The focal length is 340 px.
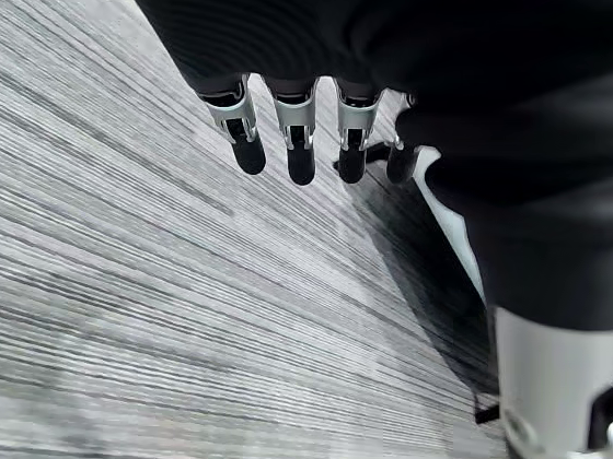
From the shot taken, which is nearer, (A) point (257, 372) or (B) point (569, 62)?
(B) point (569, 62)

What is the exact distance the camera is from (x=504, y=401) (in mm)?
73

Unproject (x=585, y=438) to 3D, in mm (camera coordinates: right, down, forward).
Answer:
(54, 41, 62)

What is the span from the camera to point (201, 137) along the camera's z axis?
18.91 inches

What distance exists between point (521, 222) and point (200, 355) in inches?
14.97

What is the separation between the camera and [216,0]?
0.234 ft

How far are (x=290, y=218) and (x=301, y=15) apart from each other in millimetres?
494

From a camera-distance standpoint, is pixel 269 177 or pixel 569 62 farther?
pixel 269 177

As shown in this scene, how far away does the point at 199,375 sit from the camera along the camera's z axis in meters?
0.37

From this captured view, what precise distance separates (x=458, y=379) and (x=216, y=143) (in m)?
0.79

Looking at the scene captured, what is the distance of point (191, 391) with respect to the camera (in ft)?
1.16

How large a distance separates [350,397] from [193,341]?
0.971ft

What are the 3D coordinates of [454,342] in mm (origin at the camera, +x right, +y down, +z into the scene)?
(389, 298, 869)

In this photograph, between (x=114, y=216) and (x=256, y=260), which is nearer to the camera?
(x=114, y=216)

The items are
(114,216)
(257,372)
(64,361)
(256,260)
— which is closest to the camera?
(64,361)

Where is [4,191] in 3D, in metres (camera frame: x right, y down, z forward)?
(-0.252, -0.031, 0.300)

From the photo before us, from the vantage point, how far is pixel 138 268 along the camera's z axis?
359 mm

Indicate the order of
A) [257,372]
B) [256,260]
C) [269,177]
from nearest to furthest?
[257,372] < [256,260] < [269,177]

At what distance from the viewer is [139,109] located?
1.404 ft

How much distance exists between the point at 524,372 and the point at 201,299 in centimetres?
37.7

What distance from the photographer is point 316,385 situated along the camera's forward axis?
491mm

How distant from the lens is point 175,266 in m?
0.39

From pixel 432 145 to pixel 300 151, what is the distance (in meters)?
0.12
